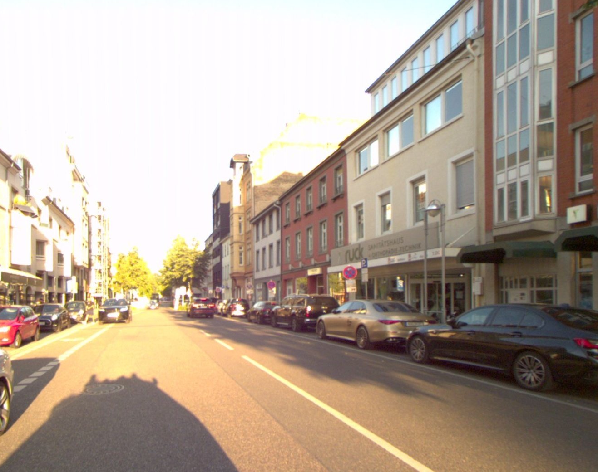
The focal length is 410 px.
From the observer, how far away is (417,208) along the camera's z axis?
62.5 ft

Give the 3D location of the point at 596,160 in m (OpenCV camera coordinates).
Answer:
(6.83, -1.65, 12.08)

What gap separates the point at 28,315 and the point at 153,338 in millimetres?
4742

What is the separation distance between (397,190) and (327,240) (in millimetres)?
7963

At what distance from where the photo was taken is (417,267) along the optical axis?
17.5m

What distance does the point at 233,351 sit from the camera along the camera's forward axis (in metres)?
11.6

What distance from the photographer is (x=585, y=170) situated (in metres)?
12.8

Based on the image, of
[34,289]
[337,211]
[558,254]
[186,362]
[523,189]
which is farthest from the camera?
[34,289]

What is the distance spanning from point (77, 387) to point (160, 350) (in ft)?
16.1

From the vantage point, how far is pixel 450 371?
9910mm

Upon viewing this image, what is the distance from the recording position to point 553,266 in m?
12.9

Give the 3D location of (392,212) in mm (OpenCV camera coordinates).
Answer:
(3888, -917, 20272)

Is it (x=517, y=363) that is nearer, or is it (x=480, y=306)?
(x=517, y=363)

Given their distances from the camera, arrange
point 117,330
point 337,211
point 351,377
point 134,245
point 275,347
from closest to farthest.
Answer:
point 351,377, point 275,347, point 117,330, point 337,211, point 134,245

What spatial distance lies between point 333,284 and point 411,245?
34.6 feet

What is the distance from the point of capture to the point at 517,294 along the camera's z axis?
13.9m

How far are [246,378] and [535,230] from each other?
926 centimetres

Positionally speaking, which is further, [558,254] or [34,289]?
[34,289]

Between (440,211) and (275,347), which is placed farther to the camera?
(440,211)

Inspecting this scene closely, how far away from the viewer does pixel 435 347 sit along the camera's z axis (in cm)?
948

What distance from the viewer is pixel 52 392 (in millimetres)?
6356

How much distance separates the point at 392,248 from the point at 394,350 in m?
5.07

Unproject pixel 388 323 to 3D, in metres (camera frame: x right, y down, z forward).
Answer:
(2.30, 2.42, 11.77)
